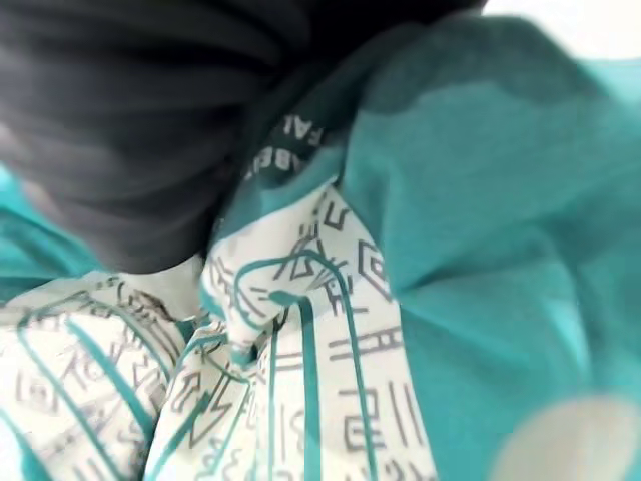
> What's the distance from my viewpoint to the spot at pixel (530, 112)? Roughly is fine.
0.06 m.
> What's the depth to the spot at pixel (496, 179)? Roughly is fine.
0.07 m.
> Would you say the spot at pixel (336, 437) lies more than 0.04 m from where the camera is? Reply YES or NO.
YES.
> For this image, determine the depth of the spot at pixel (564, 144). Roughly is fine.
0.06 m.
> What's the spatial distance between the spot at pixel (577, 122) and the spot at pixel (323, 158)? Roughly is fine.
0.05 m.
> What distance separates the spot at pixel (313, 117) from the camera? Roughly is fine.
0.08 m.
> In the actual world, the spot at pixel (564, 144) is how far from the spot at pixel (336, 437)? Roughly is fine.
0.07 m.
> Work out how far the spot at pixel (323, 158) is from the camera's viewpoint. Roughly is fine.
0.07 m.
